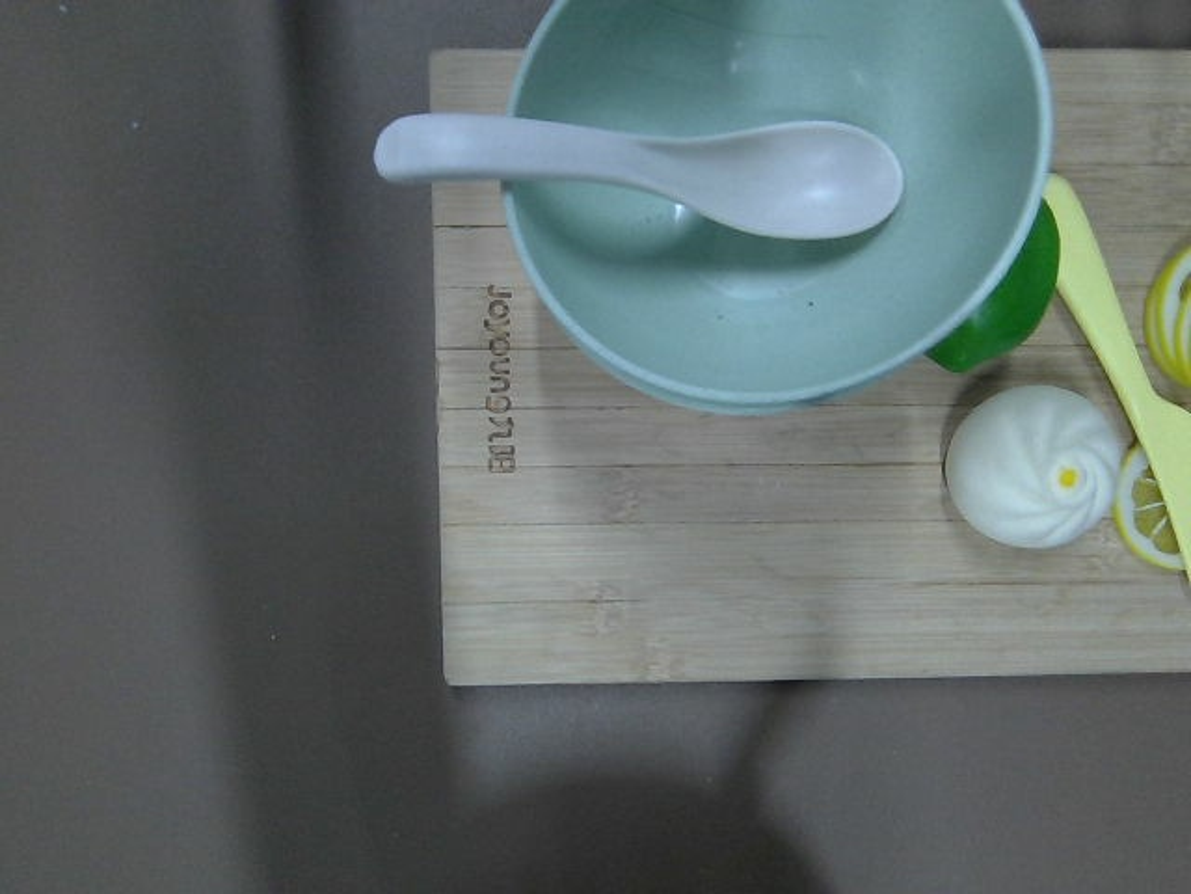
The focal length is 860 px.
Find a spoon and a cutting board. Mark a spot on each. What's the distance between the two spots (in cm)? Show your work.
Spoon: pixel (801, 177), depth ≈ 25.5 cm
Cutting board: pixel (635, 539), depth ≈ 33.1 cm
Gap across the image ≈ 12.4 cm
Depth gap = 33.1 - 25.5 = 7.6 cm
Total distance = sqrt(gap across the image^2 + depth gap^2) = sqrt(12.4^2 + 7.6^2) = 14.5 cm
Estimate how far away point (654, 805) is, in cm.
35.1
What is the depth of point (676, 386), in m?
0.216
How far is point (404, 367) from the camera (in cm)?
33.3
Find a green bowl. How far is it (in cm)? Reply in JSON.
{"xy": [704, 315], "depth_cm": 26.4}
